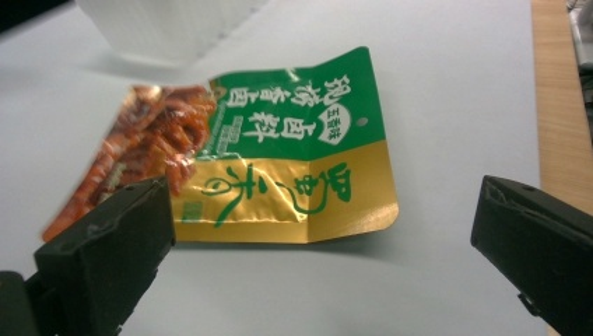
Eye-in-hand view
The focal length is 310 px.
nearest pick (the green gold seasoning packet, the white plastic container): the green gold seasoning packet
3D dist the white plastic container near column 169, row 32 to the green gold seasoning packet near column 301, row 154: 20.5 cm
